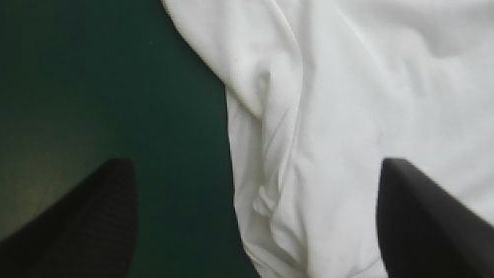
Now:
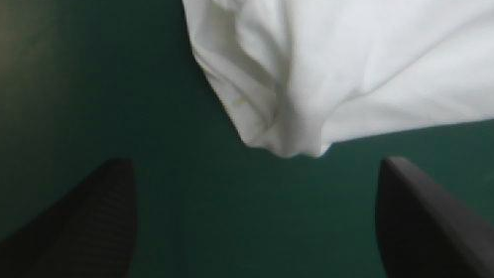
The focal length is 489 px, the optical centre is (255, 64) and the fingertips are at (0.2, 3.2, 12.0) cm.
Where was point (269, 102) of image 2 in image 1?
out of view
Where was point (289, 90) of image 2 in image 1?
[308, 272]
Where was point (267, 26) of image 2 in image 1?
[289, 227]
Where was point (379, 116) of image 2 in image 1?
out of view
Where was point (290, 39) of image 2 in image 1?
[305, 235]
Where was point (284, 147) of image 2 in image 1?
out of view
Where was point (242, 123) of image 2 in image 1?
out of view
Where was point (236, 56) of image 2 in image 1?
[273, 248]
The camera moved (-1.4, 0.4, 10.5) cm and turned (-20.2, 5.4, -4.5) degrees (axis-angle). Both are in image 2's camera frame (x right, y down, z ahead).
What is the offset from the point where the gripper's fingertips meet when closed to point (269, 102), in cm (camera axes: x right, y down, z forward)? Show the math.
Match in image 1: out of view, so can't triangulate
Depth ≈ 18.8 cm
Right of the camera = (x − centre x) × depth / focal length = (269 − 255) × 18.8 / 489 = 0.5 cm
Down from the camera = (y − centre y) × depth / focal length = (102 − 64) × 18.8 / 489 = 1.5 cm
From the fingertips = (right, down, depth) − fingertips = (0.5, 1.5, 18.8) − (0.2, 3.2, 12.0) = (0.3, -1.7, 6.8) cm
Would closing now pinch that exact spot? no
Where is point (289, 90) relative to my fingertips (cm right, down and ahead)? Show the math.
Match in image 1: (308, 272)
Lens distortion: small
With the camera's turn undone = (308, 272) rotated by (20.2, -5.4, 4.5) degrees = (250, 89)
Parallax in x = 250 − 289 = -39 px
Pixels from centre = 250 − 255 = -5 px
Depth = (focal length × move right − pixels from centre × move ahead) / parallax = (489 × (-1.4) − (-5) × 10.5) / (-39) = (-684.6 − (-52.5)) / (-39) = -632.1 / (-39) = 16.2 cm
Right of the camera = (x − centre x) × depth / focal length = (289 − 255) × 16.2 / 489 = 1.1 cm
Down from the camera = (y − centre y) × depth / focal length = (90 − 64) × 16.2 / 489 = 0.9 cm
From the fingertips = (right, down, depth) − fingertips = (1.1, 0.9, 16.2) − (0.2, 3.2, 12.0) = (0.9, -2.3, 4.2) cm
Would closing now pinch that exact spot? no
